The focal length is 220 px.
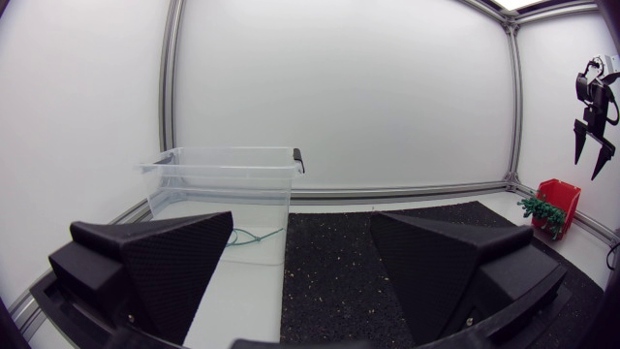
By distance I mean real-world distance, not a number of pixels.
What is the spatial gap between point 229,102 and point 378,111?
16.75 inches

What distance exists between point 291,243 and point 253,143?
1.053 ft

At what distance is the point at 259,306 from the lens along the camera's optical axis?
24.3cm

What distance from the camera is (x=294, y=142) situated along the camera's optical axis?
2.006ft

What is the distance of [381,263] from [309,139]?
0.386 metres

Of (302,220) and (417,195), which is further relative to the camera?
(417,195)

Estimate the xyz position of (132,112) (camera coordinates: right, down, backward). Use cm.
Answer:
(-41.7, -11.2, -41.8)

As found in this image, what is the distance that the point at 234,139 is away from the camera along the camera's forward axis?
0.605 metres

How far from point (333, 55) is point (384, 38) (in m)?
0.170

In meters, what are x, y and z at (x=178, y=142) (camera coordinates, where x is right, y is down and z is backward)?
(-0.375, -0.049, -0.600)

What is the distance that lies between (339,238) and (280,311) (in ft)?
0.659

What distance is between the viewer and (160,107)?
533 millimetres

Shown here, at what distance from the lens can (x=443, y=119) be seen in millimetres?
609

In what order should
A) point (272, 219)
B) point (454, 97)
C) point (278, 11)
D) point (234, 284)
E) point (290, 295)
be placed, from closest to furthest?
point (290, 295) < point (234, 284) < point (272, 219) < point (278, 11) < point (454, 97)

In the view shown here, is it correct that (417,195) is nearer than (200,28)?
No

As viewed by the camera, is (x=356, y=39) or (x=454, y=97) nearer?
(x=356, y=39)

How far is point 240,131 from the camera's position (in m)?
0.600

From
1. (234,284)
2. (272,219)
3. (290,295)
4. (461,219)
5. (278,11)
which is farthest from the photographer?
(278,11)

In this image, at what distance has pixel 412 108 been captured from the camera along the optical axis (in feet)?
1.961

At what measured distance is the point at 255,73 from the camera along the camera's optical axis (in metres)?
0.565

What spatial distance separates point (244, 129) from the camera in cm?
60.0

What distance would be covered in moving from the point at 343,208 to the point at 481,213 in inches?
16.44

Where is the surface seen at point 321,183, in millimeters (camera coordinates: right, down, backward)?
(59, 75, -640)
